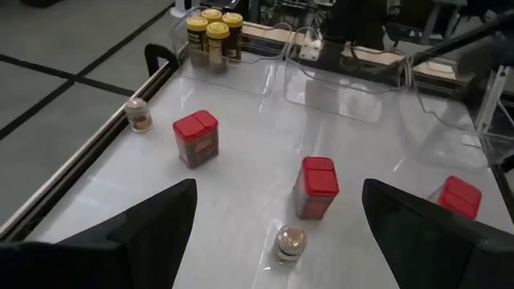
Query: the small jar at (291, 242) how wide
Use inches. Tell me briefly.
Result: The small jar at (291, 242) is approximately 1.5 in in width.
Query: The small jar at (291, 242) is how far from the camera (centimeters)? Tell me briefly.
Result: The small jar at (291, 242) sits 33.3 cm from the camera.
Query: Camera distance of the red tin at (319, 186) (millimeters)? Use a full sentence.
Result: Relative to the camera, the red tin at (319, 186) sits at a depth of 362 mm.
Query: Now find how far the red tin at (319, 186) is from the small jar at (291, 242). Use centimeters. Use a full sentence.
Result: The vector from the small jar at (291, 242) to the red tin at (319, 186) has a length of 8.5 cm.
